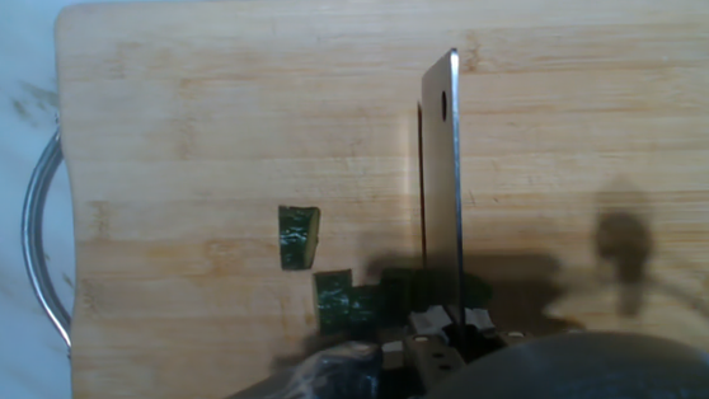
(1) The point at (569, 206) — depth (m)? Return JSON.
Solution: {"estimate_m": 0.284}
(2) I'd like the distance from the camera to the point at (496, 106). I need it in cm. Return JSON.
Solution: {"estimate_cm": 28.0}
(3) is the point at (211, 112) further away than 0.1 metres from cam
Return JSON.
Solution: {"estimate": true}
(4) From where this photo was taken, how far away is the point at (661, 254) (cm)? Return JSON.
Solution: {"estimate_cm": 28.6}
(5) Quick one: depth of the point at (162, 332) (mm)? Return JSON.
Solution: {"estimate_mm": 291}
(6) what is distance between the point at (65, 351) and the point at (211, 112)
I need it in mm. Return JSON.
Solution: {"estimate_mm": 151}
